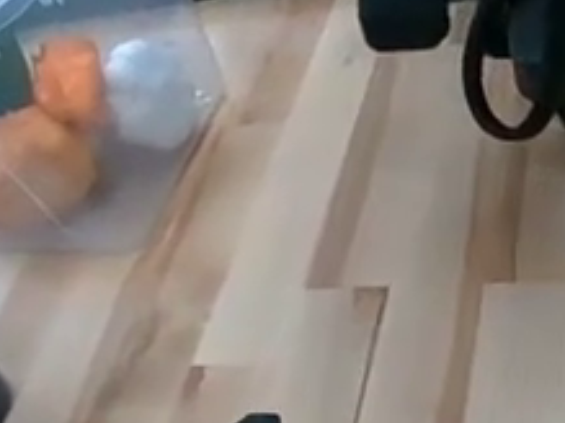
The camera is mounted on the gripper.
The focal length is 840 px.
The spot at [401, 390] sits 13.1 in from the camera.
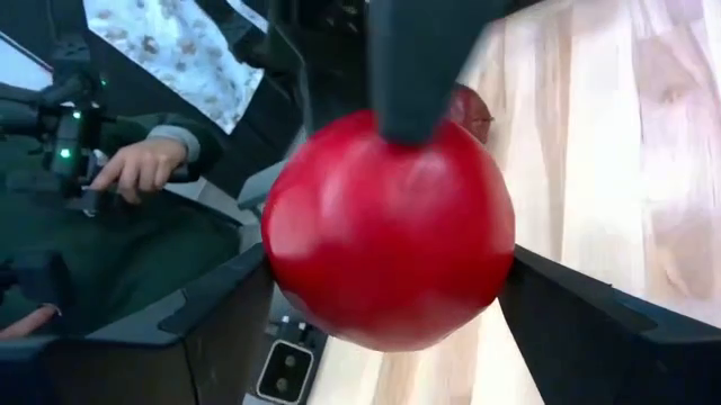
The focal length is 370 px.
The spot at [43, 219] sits 18.5 in from the camera.
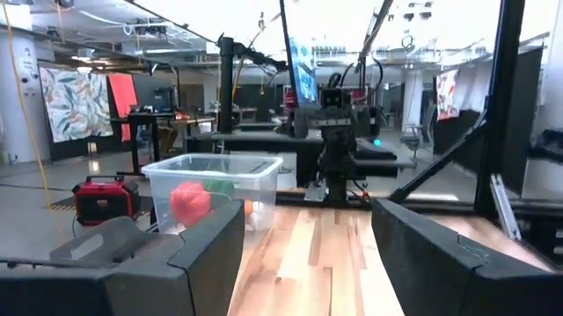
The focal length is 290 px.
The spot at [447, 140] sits 195.5 in from the camera.
